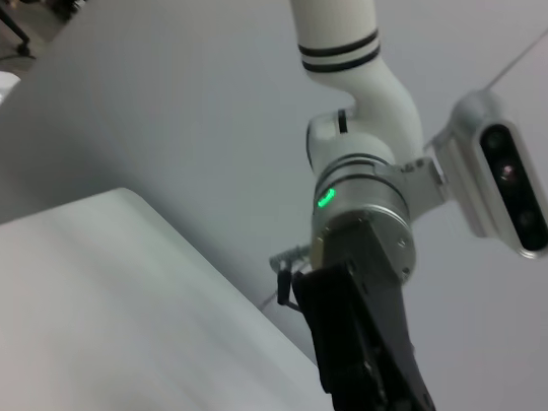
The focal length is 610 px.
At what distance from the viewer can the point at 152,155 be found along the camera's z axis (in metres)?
0.754

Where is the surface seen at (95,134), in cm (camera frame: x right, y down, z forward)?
(-21.8, -8.7, 76.0)

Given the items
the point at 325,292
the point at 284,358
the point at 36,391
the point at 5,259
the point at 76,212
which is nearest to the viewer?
the point at 325,292

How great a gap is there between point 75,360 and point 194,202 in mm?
376

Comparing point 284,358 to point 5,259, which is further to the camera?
point 284,358

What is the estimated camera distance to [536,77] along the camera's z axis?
0.696 metres

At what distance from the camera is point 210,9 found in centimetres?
72.6

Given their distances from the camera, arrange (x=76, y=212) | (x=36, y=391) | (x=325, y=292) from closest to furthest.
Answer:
1. (x=325, y=292)
2. (x=36, y=391)
3. (x=76, y=212)

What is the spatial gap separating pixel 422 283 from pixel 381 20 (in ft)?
1.028

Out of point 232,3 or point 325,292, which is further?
point 232,3

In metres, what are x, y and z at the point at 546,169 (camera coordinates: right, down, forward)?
(0.312, -0.041, 0.707)

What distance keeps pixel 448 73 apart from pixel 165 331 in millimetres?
432

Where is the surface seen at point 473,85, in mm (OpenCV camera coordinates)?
(227, -136, 705)

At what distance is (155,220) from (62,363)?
340 mm

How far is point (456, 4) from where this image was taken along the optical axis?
2.289 ft

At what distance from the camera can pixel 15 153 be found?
0.777 meters

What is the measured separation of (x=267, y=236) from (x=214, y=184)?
91 mm

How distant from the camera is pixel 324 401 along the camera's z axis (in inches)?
26.66

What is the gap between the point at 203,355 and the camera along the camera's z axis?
1.758 feet

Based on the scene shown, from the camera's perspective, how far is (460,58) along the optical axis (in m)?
0.704

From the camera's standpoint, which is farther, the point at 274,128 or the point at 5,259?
the point at 274,128

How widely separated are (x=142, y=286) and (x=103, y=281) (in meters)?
0.053

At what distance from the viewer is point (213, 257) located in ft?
2.479
